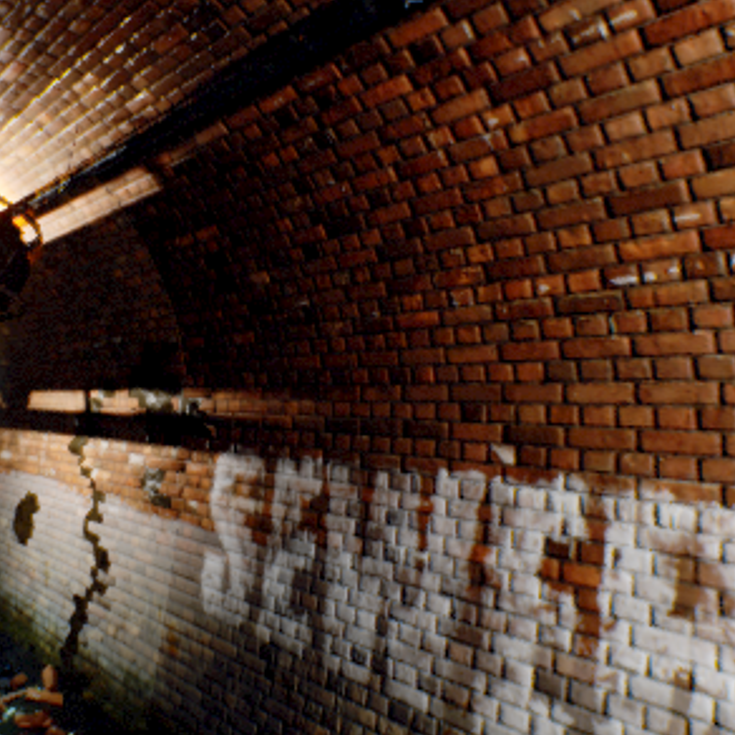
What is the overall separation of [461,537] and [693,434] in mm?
1175

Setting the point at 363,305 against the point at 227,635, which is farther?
the point at 227,635

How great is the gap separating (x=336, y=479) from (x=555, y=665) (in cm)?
158

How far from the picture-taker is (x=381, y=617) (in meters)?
4.28

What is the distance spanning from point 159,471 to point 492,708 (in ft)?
10.8

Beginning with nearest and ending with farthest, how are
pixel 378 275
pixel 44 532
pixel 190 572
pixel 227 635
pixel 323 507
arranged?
pixel 378 275 → pixel 323 507 → pixel 227 635 → pixel 190 572 → pixel 44 532

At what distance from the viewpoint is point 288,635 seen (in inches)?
188

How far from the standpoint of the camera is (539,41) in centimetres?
315

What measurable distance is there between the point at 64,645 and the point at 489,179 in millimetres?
5543

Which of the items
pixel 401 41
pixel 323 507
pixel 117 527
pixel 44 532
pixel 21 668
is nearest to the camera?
pixel 401 41

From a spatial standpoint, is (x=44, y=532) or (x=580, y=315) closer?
(x=580, y=315)

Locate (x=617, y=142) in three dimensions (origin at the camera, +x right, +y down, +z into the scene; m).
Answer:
(0.88, -0.83, 3.22)

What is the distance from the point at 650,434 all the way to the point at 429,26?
1.83 metres

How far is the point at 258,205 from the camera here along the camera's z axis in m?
4.69

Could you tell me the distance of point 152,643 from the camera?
5810mm

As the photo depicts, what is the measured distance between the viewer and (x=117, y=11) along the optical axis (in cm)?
366

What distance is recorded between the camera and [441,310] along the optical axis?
4091 millimetres

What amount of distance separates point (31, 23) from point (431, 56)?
6.66 feet

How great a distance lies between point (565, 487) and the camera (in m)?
3.66

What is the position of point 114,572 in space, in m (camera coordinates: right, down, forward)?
(-2.10, 1.70, 6.38)

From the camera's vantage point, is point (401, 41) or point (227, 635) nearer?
point (401, 41)

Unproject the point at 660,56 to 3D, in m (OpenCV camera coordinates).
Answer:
(0.95, -1.05, 2.96)

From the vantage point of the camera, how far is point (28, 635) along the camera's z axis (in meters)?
7.44
